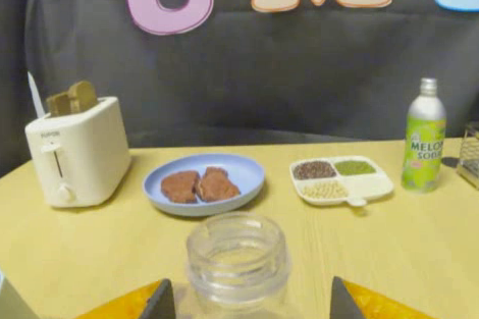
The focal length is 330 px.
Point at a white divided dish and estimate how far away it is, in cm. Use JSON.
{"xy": [366, 187], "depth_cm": 50.6}
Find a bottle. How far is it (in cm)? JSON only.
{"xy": [425, 120], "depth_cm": 44.1}
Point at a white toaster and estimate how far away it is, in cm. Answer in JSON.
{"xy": [76, 141], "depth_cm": 47.5}
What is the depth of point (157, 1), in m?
0.810
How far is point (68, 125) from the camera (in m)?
0.463
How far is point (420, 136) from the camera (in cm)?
45.6
